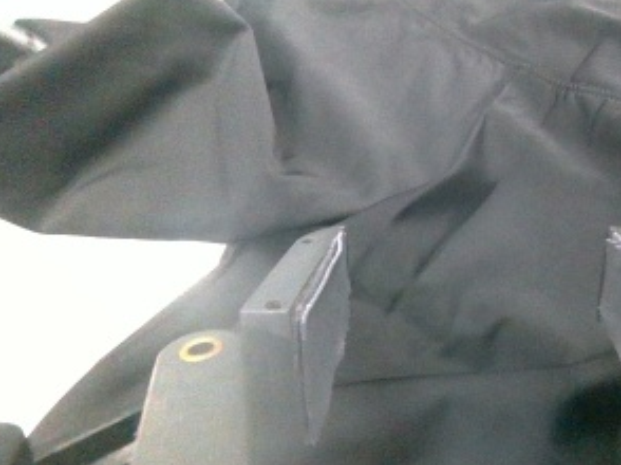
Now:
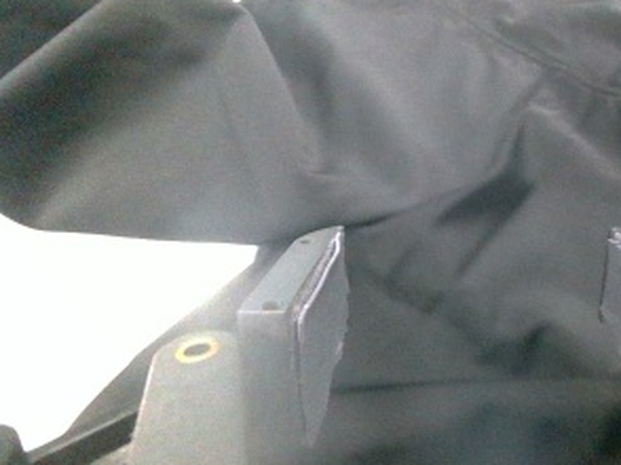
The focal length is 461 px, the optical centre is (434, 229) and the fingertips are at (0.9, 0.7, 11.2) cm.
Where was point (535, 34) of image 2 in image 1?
[499, 34]
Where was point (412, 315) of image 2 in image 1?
[372, 312]
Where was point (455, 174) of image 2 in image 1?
[417, 172]
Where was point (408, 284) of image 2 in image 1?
[368, 281]
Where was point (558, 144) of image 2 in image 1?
[521, 141]
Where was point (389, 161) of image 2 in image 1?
[353, 161]
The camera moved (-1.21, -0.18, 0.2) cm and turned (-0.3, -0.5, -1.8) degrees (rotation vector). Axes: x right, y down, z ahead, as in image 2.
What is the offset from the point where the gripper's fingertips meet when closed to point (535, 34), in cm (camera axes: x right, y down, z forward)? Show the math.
Match in image 1: (499, 34)
Lens distortion: small
With the camera's turn undone = (499, 34) rotated by (0.3, 0.5, 1.8) degrees = (509, 33)
Disparity in x = 509 - 535 = -26 px
Pixels from centre = 509 - 434 = 75 px
Depth = (focal length * move right - pixels from centre * move ahead) / disparity = (461 * (-1.21) - 75 * 0.2) / (-26) = (-557.81 - 15) / (-26) = -572.81 / (-26) = 22.0 cm
Right of the camera = (x - centre x) * depth / focal length = (535 - 434) * 22.0 / 461 = 4.8 cm
Down from the camera = (y - centre y) * depth / focal length = (34 - 229) * 22.0 / 461 = -9.3 cm
Offset = (right, down, depth) - fingertips = (4.8, -9.3, 22.0) - (0.9, 0.7, 11.2) = (3.9, -10.0, 10.8) cm
Is that point where the fingertips would close? no
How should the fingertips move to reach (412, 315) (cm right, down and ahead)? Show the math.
Match in image 1: (372, 312)
Lens distortion: small
With the camera's turn undone = (372, 312) rotated by (0.3, 0.5, 1.8) degrees = (374, 307)
Disparity in x = 374 - 412 = -38 px
Pixels from centre = 374 - 434 = -60 px
Depth = (focal length * move right - pixels from centre * move ahead) / disparity = (461 * (-1.21) - (-60) * 0.2) / (-38) = (-557.81 - (-12)) / (-38) = -545.81 / (-38) = 14.4 cm
Right of the camera = (x - centre x) * depth / focal length = (412 - 434) * 14.4 / 461 = -0.7 cm
Down from the camera = (y - centre y) * depth / focal length = (315 - 229) * 14.4 / 461 = 2.7 cm
Offset = (right, down, depth) - fingertips = (-0.7, 2.7, 14.4) - (0.9, 0.7, 11.2) = (-1.6, 2.0, 3.2) cm
Is that point where the fingertips would close? no
